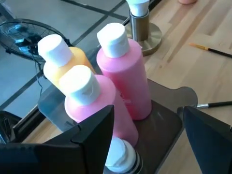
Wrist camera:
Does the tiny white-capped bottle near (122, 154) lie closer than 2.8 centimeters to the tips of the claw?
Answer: No.
